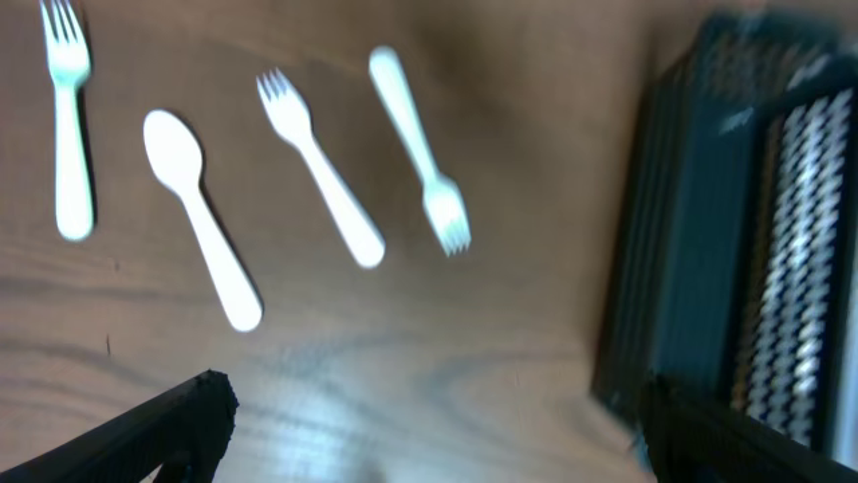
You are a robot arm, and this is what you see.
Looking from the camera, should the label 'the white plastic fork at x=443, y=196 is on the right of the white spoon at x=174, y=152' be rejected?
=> No.
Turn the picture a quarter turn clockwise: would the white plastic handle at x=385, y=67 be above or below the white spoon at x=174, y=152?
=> Below.
